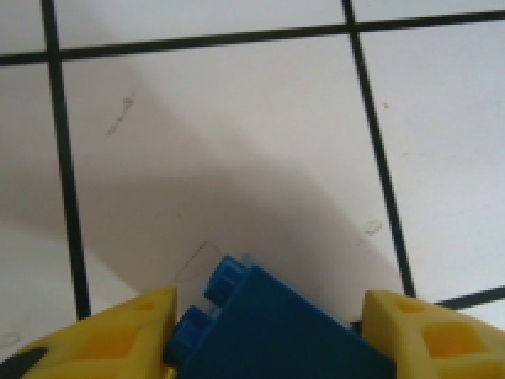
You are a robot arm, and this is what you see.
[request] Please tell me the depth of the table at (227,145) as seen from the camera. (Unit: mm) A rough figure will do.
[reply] 113
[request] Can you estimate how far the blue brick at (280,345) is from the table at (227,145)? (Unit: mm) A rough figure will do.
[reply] 63
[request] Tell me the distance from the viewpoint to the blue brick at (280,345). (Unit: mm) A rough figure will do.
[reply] 72
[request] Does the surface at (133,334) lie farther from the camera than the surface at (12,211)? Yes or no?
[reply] no
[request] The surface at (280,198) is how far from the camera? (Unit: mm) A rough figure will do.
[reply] 113
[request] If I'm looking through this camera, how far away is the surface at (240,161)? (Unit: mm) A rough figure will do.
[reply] 113
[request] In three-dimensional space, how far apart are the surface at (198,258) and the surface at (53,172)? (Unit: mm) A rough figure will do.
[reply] 51
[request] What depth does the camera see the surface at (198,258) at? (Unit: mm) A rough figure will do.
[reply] 108
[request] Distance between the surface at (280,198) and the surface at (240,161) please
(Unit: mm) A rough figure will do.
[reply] 18
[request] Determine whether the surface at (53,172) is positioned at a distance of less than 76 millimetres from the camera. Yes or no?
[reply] no
